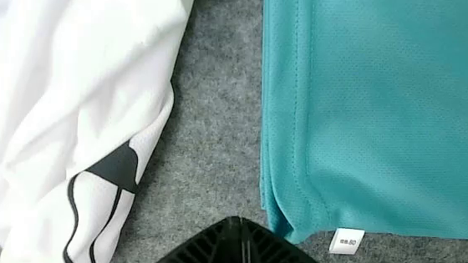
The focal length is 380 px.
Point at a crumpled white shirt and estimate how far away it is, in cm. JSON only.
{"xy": [73, 95], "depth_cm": 14.1}
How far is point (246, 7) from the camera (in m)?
0.162
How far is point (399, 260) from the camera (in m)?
0.203
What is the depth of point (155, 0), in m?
0.128
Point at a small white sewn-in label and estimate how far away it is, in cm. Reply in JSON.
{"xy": [348, 241], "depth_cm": 19.6}
